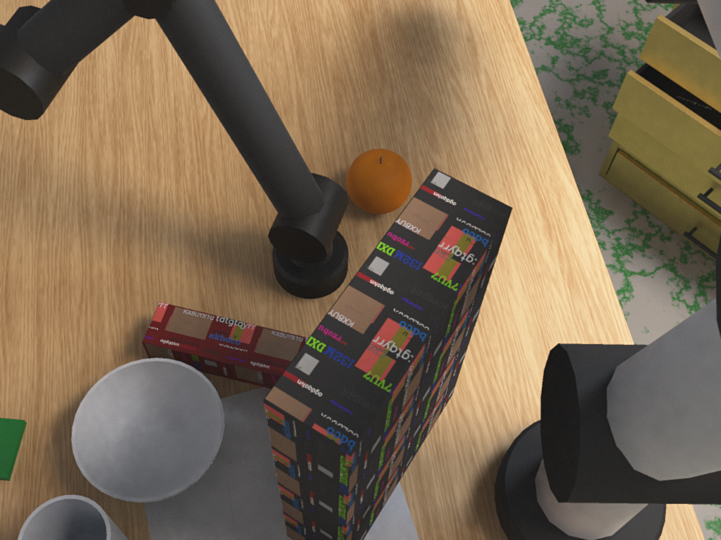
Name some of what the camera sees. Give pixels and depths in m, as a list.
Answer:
- bowl [148, 430]: 0.784 m

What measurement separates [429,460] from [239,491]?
0.174 meters

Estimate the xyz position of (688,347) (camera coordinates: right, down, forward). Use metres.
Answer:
(0.162, 0.038, 0.423)

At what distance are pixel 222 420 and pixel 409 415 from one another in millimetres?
213

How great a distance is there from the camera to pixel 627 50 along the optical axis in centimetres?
227.2

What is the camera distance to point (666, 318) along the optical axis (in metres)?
1.862

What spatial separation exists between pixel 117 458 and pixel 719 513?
130.1 centimetres

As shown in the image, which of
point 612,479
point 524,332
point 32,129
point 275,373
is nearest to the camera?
point 612,479

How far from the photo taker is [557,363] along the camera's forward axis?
0.603 m

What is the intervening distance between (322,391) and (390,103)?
58.7cm

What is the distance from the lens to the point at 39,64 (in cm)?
62.5

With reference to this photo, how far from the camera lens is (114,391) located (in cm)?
77.8

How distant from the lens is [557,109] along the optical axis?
2.160 metres

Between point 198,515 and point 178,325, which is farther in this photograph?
point 178,325

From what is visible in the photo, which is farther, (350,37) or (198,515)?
(350,37)

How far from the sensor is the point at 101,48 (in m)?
1.030

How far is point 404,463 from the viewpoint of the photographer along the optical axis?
734 mm

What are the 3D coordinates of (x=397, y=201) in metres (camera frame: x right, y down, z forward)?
(0.038, -0.071, 0.883)
